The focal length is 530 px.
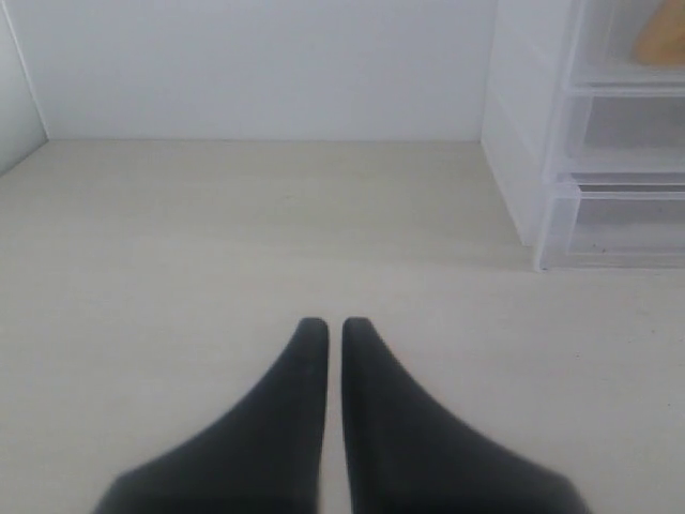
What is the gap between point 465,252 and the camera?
1.551 feet

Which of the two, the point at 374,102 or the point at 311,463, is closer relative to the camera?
the point at 311,463

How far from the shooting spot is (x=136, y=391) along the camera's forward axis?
1.144ft

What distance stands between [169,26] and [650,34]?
49.4 centimetres

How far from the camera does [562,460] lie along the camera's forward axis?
298mm

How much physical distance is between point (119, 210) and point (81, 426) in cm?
27.8

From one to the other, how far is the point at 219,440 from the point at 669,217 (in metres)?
0.460

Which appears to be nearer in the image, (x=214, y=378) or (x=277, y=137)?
(x=214, y=378)

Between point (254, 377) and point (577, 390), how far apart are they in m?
0.210

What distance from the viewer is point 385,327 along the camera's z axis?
39.2 centimetres

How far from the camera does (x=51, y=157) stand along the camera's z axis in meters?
0.677

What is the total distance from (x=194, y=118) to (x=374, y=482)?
0.681 m

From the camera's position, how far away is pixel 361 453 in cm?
6.4

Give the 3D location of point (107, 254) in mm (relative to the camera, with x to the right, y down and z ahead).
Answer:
(-214, 20, 486)

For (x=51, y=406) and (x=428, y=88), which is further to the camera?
(x=428, y=88)

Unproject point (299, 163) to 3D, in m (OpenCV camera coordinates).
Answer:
(-0.050, -0.085, 0.639)

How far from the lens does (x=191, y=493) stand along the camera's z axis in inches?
2.07

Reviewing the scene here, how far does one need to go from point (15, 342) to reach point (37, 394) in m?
0.065

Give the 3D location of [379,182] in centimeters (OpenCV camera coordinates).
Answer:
(4.4, -5.7, 58.9)

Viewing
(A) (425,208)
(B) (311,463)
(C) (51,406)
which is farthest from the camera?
(A) (425,208)

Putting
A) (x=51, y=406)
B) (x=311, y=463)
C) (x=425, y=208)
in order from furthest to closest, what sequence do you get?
1. (x=425, y=208)
2. (x=51, y=406)
3. (x=311, y=463)

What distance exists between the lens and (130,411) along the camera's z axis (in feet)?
1.100

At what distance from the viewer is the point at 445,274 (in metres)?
0.445
